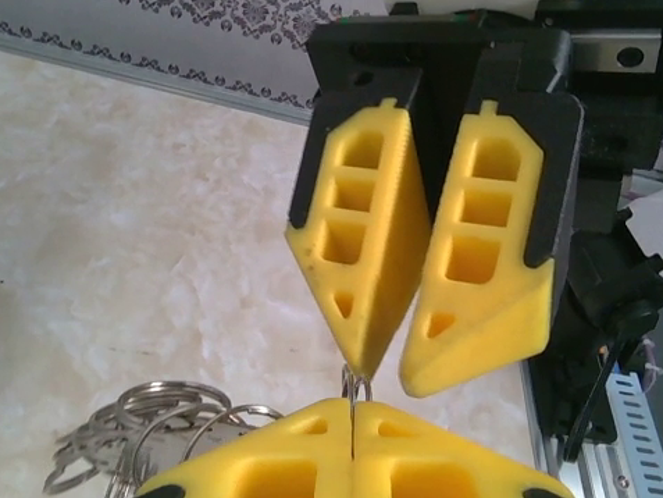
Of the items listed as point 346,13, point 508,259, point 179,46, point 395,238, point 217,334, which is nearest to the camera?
point 508,259

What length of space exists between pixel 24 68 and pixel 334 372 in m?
0.459

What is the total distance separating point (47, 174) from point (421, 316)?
1.600ft

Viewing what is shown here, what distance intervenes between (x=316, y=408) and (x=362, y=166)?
0.230 ft

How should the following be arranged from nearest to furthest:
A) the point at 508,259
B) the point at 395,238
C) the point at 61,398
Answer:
the point at 508,259 → the point at 395,238 → the point at 61,398

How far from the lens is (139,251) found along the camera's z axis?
47.9cm

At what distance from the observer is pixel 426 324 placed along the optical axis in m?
0.114

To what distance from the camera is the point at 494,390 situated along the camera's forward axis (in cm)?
47.7

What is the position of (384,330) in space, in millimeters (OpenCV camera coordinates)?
(13, 19, 131)

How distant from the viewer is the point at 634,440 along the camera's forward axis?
47.8 centimetres

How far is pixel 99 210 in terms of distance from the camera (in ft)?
1.621

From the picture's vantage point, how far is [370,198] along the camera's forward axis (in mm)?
132

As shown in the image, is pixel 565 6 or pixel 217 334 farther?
pixel 217 334

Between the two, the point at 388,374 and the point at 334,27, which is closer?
the point at 334,27

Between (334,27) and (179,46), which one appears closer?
(334,27)

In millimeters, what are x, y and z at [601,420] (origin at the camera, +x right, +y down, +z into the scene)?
(236, 150, 472)

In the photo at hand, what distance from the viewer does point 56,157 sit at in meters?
0.519

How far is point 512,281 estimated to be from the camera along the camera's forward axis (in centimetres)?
10.9

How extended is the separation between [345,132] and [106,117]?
502 millimetres

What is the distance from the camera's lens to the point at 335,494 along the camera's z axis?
6.4 cm

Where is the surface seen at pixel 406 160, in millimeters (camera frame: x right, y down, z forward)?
(18, -21, 132)

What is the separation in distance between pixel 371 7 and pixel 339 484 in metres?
0.623

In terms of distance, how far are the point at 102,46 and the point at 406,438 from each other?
2.377 ft
